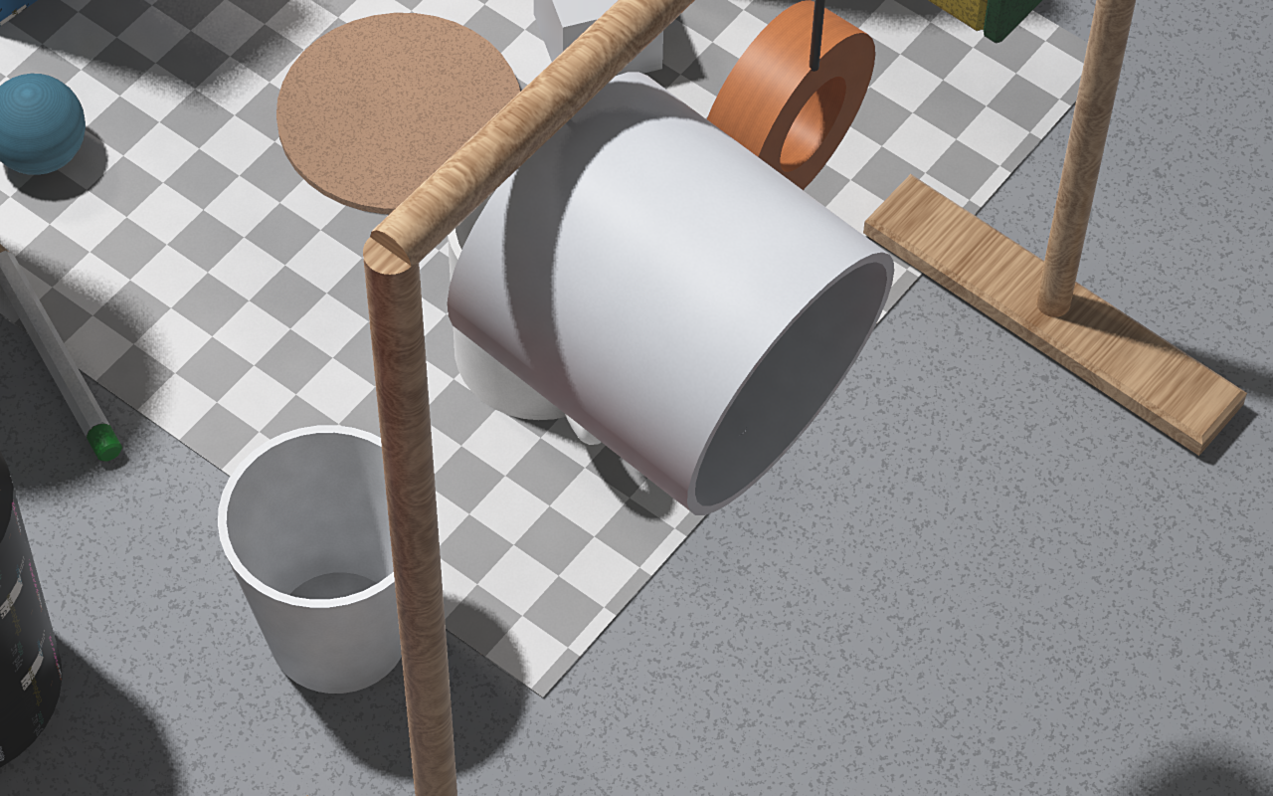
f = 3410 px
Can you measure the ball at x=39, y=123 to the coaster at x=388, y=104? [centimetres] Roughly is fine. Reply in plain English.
Just about 14 cm.

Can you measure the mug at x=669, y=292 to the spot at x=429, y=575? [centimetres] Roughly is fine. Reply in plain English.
Just about 14 cm.

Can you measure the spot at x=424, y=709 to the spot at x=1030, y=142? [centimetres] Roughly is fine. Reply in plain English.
Just about 48 cm.

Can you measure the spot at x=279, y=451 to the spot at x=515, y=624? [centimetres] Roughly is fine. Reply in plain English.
Just about 12 cm.

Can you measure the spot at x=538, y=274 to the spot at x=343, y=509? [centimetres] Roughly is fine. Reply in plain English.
Just about 40 cm.

